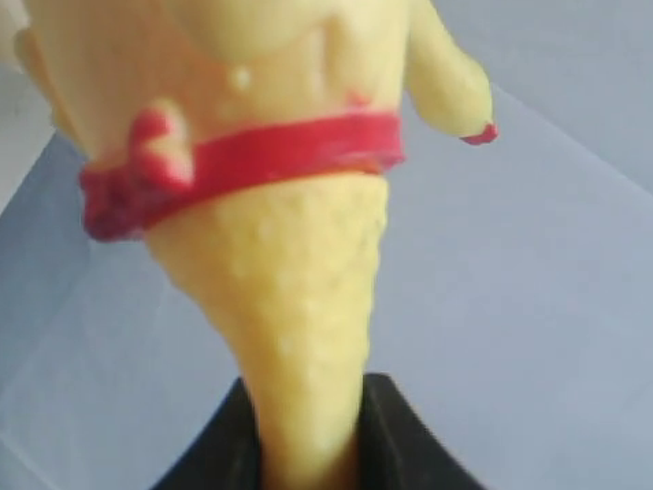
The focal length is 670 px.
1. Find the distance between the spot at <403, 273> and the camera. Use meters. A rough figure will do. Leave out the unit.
0.49
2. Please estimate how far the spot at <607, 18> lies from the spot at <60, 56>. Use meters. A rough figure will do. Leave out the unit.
0.45
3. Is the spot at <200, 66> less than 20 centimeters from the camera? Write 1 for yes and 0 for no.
1
